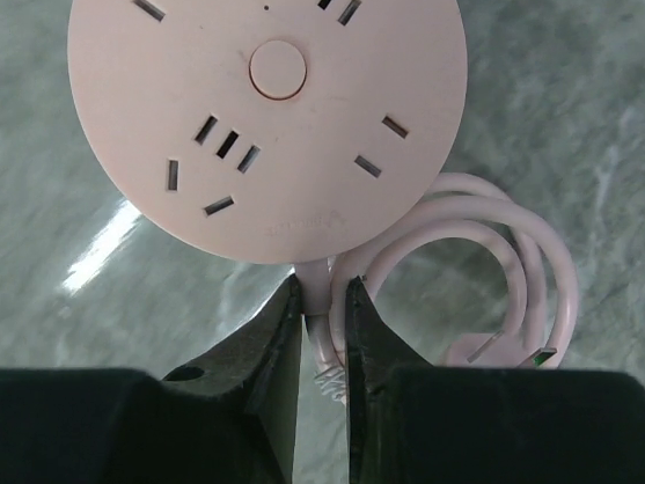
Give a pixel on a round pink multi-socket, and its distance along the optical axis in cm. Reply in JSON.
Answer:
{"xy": [268, 99], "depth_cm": 11.4}

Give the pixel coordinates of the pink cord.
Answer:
(334, 307)

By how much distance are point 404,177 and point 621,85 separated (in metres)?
0.112

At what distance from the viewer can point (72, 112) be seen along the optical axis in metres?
0.166

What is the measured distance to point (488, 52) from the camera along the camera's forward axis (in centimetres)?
16.1

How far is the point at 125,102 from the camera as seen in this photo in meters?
0.110

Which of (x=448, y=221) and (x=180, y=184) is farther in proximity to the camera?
(x=448, y=221)

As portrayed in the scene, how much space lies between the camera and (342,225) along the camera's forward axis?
4.80 inches

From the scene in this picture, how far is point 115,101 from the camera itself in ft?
0.361

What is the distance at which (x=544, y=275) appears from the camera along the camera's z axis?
7.23 inches

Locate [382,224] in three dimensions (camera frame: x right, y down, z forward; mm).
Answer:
(16, -5, 123)

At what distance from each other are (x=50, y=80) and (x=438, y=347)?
192 millimetres

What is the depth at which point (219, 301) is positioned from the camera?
200 mm

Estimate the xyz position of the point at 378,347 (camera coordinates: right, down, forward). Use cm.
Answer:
(1.1, 2.1, 8.9)

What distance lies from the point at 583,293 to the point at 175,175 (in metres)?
0.184

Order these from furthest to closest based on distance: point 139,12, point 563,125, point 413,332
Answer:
1. point 413,332
2. point 563,125
3. point 139,12

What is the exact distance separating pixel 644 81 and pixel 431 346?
0.140m

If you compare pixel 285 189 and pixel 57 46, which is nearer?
pixel 285 189

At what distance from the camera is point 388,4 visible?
109 millimetres
